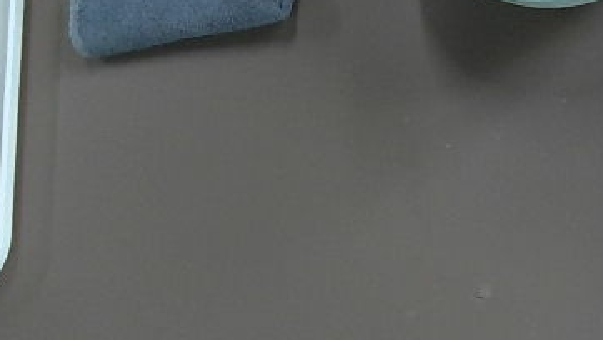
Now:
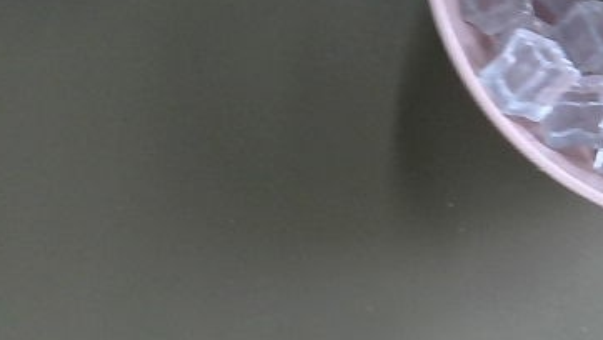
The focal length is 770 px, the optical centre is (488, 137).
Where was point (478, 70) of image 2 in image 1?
out of view
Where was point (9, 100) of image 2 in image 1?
out of view
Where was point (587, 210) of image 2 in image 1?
out of view
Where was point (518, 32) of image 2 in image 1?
out of view
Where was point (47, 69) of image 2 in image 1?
out of view
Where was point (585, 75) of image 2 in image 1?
out of view
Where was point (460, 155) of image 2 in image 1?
out of view
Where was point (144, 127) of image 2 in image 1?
out of view
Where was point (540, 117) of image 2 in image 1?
out of view
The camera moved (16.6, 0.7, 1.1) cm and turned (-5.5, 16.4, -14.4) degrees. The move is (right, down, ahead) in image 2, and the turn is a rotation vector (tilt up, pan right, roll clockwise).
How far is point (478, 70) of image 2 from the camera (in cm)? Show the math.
Same point in image 1: out of view, so can't triangulate
Depth by eye ≈ 26.6 cm
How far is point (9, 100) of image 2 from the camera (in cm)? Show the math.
Same point in image 1: out of view, so can't triangulate
Depth by eye ≈ 31.9 cm
